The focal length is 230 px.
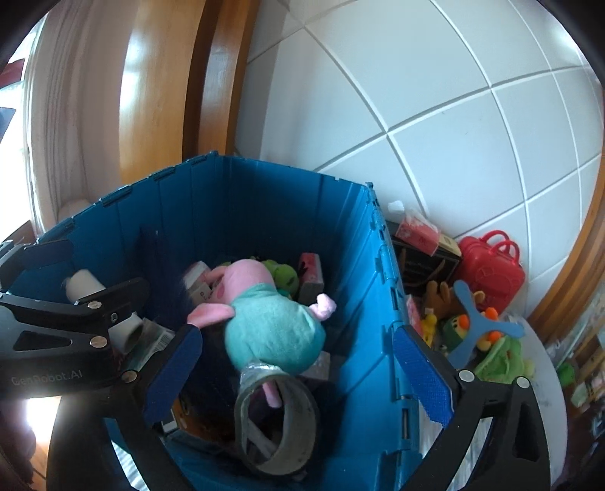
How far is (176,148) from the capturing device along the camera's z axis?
0.484 meters

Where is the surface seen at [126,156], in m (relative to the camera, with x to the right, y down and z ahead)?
(-0.491, -0.288, 0.483)

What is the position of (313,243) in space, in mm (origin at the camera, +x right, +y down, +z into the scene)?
(33, -35, 549)

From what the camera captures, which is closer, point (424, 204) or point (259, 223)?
point (259, 223)

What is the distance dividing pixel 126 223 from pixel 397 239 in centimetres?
61.4

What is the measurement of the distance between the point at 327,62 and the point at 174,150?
1.539 ft

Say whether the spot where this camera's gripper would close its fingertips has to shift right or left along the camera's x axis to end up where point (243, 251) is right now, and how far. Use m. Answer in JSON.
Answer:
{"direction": "left", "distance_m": 0.146}

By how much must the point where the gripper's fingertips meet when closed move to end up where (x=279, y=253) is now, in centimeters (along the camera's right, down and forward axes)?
(-5.1, -4.6, 45.4)

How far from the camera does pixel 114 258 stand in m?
0.273

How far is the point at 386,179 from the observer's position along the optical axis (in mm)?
635

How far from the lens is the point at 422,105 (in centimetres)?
49.4

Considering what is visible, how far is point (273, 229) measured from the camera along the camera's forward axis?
0.552 meters

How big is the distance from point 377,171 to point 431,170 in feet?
0.592

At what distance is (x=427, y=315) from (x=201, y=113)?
0.823 metres

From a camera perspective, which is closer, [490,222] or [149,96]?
[149,96]

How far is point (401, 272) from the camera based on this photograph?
2.137 ft

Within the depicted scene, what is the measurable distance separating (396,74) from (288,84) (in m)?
0.305

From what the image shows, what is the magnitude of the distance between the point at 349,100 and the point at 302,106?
0.132m

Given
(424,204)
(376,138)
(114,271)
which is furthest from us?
(424,204)

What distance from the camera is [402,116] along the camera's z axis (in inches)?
20.61

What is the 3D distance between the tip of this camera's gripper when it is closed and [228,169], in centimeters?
47.1

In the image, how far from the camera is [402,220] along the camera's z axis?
0.591 m

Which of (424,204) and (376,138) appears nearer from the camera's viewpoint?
(376,138)

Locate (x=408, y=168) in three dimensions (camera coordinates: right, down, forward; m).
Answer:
(0.329, -0.268, 0.608)

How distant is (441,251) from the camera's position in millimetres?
614

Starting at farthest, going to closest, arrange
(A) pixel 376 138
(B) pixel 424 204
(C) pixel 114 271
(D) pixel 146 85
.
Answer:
(B) pixel 424 204 → (A) pixel 376 138 → (D) pixel 146 85 → (C) pixel 114 271

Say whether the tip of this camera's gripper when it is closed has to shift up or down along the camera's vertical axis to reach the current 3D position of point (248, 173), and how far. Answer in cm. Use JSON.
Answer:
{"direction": "up", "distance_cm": 22.7}
